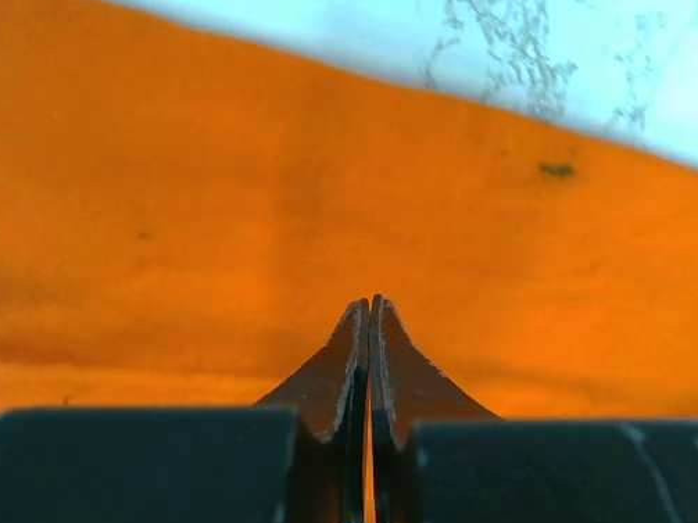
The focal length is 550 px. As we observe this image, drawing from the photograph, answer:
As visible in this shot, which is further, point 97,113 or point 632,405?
point 632,405

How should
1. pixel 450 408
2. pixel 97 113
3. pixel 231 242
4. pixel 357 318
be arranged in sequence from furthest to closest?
pixel 231 242, pixel 97 113, pixel 357 318, pixel 450 408

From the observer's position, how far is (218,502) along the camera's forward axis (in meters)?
0.031

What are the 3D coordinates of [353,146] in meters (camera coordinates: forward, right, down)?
(0.181, 0.001, -0.039)

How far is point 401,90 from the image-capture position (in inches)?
6.92

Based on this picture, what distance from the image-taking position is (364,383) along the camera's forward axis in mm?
91

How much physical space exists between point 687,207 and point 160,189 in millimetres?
196

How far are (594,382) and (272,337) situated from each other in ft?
0.458

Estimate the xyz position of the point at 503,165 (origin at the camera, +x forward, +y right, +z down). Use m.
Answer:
(0.187, 0.054, -0.034)

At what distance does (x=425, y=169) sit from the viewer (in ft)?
0.611

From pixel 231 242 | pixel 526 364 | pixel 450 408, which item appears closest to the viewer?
pixel 450 408

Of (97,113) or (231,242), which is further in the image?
(231,242)

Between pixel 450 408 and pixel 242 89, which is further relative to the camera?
pixel 242 89

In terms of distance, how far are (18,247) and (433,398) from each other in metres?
0.152

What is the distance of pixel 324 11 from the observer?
0.564 feet

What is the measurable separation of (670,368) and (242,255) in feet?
0.633

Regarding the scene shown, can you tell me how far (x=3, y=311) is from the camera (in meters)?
0.181

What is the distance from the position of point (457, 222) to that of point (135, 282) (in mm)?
113

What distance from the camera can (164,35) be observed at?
0.533 feet

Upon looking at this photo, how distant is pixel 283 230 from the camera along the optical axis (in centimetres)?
18.9

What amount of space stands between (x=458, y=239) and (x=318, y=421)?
0.450ft

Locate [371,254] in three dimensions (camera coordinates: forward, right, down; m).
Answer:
(0.196, 0.008, -0.003)

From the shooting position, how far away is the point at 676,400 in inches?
9.48
